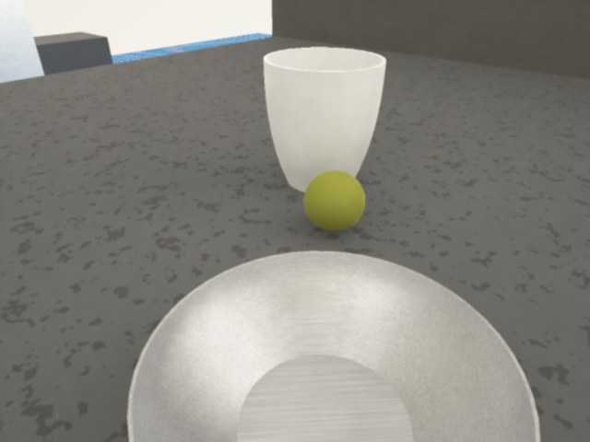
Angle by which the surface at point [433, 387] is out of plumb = 50 deg
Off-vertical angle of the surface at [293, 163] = 15 deg
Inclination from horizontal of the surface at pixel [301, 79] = 89 deg
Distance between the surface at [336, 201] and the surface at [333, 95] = 0.07 meters
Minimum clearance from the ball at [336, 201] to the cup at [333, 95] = 0.02 meters
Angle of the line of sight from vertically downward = 58 deg
